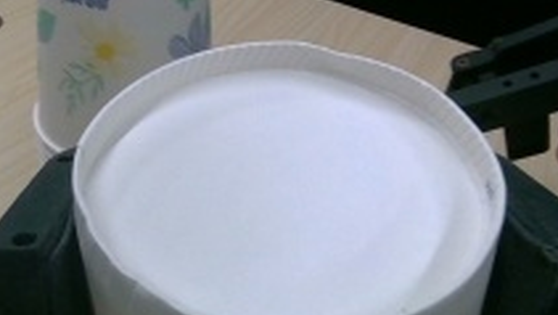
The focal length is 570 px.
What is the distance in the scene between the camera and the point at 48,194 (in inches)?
3.21

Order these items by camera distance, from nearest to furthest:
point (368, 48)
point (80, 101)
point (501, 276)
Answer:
point (501, 276) < point (80, 101) < point (368, 48)

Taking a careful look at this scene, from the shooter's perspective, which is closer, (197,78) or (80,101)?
(197,78)

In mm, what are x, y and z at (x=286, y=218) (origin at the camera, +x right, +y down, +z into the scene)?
(1, 8, 77)

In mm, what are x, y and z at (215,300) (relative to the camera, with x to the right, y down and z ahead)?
(-8, 17, 67)

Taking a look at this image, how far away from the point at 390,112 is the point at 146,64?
10.8cm

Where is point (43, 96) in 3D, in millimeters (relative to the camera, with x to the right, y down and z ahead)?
(-83, -22, 195)

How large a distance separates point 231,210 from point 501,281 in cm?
4.0

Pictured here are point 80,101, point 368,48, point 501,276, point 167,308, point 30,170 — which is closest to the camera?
point 167,308

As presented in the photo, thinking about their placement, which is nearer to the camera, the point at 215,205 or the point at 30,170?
the point at 215,205

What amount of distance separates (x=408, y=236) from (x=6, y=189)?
0.961 feet

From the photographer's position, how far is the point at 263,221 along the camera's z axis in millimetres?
76

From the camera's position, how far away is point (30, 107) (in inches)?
14.76

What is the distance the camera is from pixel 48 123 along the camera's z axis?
19.7 centimetres

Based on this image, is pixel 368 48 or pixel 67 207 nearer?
pixel 67 207

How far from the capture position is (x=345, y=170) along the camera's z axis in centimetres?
8.3

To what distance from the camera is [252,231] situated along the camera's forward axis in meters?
0.07

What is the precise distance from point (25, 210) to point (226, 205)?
1.10 inches

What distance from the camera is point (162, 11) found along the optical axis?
17.4cm

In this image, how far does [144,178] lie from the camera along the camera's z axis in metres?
0.08

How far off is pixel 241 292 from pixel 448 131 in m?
0.04

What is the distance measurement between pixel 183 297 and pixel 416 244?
30 mm

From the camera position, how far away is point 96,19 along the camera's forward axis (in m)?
0.17
